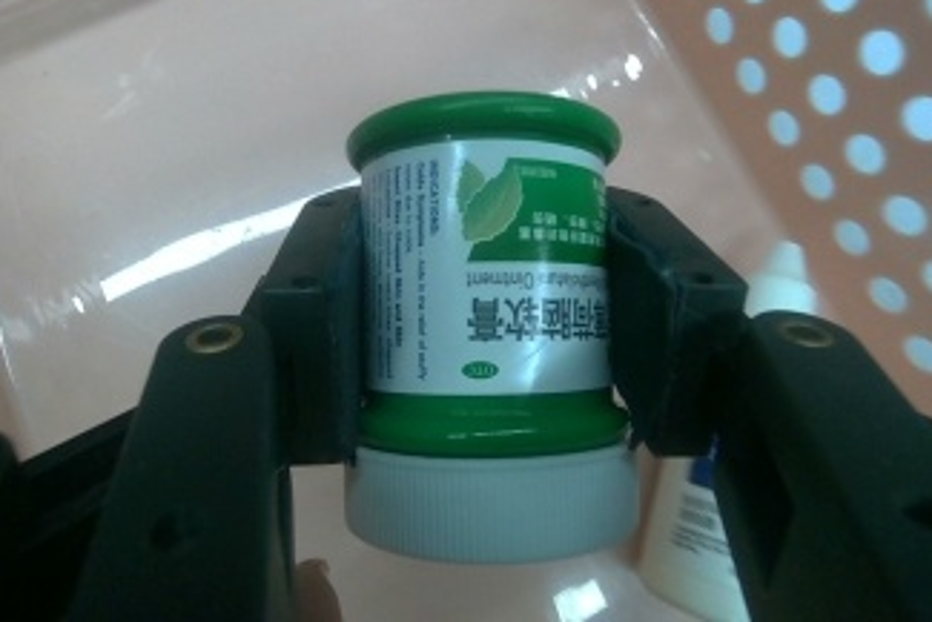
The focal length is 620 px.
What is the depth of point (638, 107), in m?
0.170
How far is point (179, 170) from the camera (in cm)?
16.3
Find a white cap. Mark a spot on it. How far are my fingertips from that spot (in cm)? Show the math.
Where the fingertips would meet: pixel (472, 251), depth ≈ 10.8 cm
White cap: pixel (437, 508), depth ≈ 8.0 cm
Forward = object depth − fingertip depth = 8.0 − 10.8 = -2.8 cm
Right of the fingertips ≈ -0.6 cm
Down from the fingertips ≈ 3.4 cm
Straight-line distance = √(forward² + right² + down²) = √((-2.8)² + (-0.6)² + 3.4²) = 4.4 cm
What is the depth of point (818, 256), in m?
0.155
